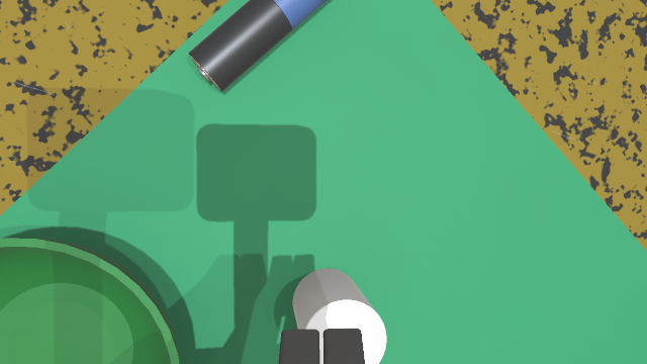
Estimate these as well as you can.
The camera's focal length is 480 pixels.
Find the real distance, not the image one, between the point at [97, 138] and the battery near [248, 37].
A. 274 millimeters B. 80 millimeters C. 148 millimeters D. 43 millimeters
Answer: B. 80 millimeters
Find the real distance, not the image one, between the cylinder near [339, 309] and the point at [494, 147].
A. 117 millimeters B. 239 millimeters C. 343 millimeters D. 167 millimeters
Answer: A. 117 millimeters
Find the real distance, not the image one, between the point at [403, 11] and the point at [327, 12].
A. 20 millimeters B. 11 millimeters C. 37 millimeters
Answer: C. 37 millimeters
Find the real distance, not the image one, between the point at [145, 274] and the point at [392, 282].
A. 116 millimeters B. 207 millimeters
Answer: A. 116 millimeters
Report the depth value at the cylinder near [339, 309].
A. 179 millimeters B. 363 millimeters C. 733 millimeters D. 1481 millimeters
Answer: A. 179 millimeters
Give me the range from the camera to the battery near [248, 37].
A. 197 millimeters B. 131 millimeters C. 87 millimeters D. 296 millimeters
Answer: A. 197 millimeters
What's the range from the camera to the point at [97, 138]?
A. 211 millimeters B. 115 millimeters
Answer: A. 211 millimeters
